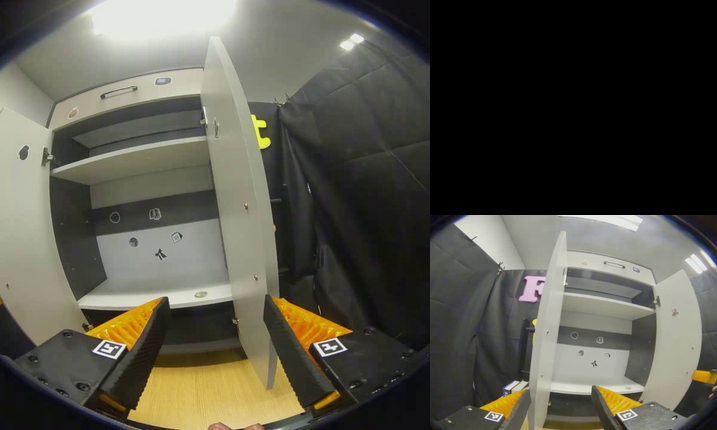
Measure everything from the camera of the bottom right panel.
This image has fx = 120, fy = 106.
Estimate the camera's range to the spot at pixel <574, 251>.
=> 56 centimeters
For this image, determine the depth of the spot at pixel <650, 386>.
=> 41 centimeters
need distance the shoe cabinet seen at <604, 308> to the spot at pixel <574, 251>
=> 41 centimeters
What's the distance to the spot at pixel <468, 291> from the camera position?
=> 62 centimeters
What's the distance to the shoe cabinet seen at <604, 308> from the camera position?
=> 60 centimeters
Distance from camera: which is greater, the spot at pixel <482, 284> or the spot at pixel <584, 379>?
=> the spot at pixel <482, 284>
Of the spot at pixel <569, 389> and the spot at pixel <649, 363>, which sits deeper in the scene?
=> the spot at pixel <649, 363>
